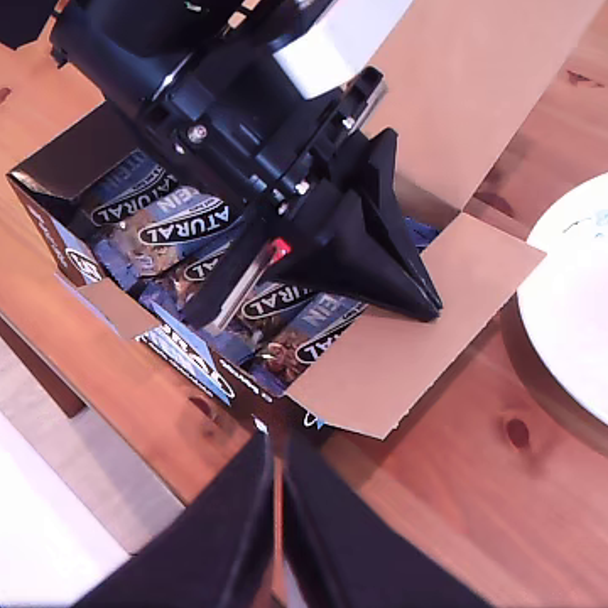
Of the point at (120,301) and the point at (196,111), the point at (196,111) is higher.
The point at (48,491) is two centimetres above the table.
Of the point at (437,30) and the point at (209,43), the point at (437,30) is lower.
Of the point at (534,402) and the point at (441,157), the point at (441,157) is higher.
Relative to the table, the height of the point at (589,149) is zero centimetres.
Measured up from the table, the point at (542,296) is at two centimetres.
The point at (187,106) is twenty centimetres above the table.
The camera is forty centimetres above the table.
